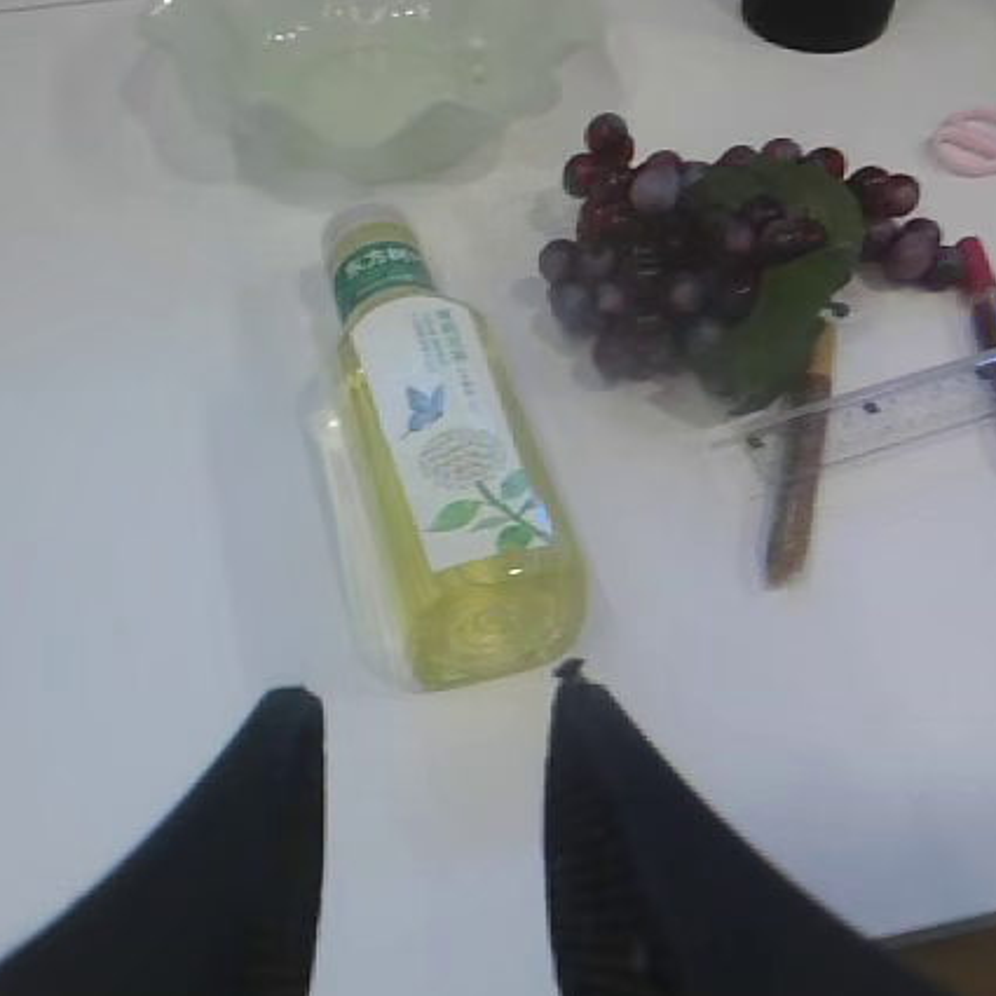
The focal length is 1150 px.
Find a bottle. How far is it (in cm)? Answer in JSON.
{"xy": [472, 526], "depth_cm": 35.7}
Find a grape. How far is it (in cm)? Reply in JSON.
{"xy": [561, 256], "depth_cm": 47.6}
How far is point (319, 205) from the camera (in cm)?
55.2
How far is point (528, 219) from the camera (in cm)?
54.2
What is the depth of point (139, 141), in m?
0.585
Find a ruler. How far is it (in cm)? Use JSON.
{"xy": [952, 397], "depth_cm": 46.6}
